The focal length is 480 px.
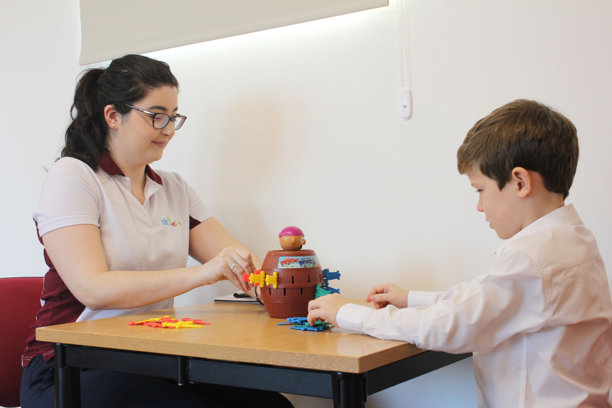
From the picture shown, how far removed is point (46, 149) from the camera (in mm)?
2221

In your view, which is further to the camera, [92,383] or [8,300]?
[8,300]

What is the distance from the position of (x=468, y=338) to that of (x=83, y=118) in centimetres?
125

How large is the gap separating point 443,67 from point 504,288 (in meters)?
0.91

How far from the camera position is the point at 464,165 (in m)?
1.03

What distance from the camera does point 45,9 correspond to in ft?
7.36

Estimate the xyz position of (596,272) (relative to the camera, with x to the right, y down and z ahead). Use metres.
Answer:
(0.54, 0.13, 0.89)

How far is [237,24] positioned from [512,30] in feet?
3.15

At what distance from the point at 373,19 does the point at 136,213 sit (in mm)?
989

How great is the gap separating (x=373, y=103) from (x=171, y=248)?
811 mm

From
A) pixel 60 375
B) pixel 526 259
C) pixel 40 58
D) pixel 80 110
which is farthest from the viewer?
pixel 40 58

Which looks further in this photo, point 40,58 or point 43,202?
point 40,58

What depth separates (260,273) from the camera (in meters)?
1.11

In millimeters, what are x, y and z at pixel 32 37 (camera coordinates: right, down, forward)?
(-1290, -787, 2271)

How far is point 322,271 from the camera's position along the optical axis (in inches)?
46.3

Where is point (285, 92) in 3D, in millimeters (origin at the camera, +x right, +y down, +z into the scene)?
(-76, -411, 1770)

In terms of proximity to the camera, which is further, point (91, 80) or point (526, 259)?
point (91, 80)

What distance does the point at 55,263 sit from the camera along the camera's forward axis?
4.08 ft

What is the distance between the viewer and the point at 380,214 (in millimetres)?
1600

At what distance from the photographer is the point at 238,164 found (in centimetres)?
187

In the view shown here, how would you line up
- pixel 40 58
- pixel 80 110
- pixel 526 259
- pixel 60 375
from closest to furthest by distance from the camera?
pixel 526 259, pixel 60 375, pixel 80 110, pixel 40 58

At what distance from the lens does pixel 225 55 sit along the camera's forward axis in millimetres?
1882

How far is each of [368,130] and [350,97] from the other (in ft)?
0.44
